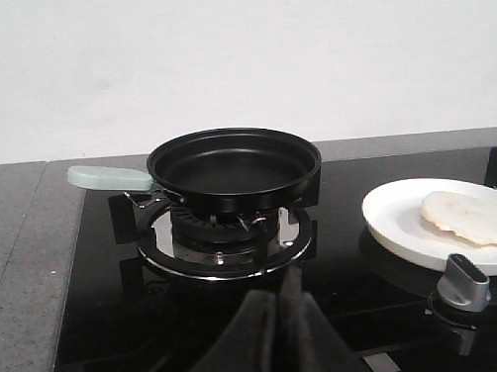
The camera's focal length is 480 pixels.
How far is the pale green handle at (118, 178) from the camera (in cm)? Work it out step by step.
Physical size ≈ 6.6 cm
Edges: (67, 177), (151, 180)
Apparent size = √((151 − 67)² + (180 − 177)²) = 84 px
Distance = focal length × physical size ÷ apparent size = 480 × 6.6 ÷ 84 = 37.7 cm
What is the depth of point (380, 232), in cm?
47.1
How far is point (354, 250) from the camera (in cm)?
48.4
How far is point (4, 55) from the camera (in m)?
0.614
